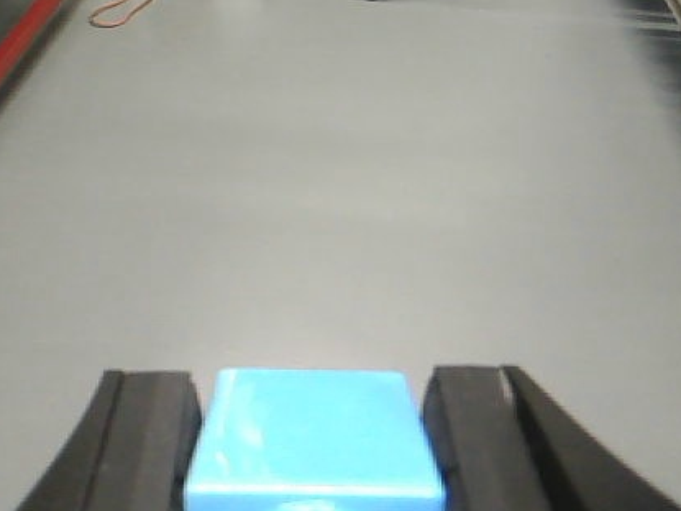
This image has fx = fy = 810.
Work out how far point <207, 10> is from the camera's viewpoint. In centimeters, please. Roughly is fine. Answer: The depth is 246 centimeters.
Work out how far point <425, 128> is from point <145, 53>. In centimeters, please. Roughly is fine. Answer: My estimate is 82 centimeters.
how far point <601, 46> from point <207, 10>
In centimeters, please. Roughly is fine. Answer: I get 119 centimeters.
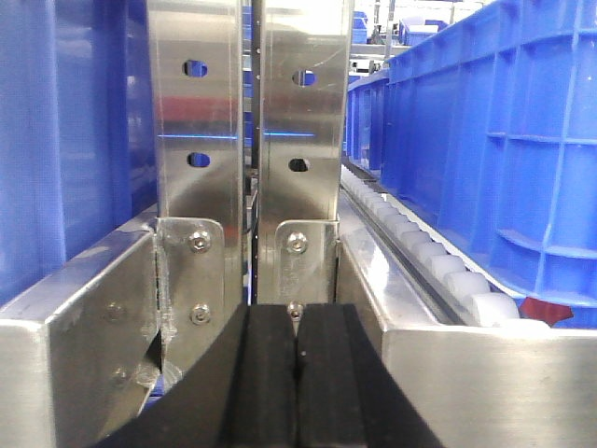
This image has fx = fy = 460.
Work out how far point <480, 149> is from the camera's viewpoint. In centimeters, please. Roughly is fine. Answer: The depth is 28 centimeters.
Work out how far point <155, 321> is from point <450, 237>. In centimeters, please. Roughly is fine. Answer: My estimate is 24 centimeters.
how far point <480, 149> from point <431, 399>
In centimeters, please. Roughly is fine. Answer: I get 17 centimeters.
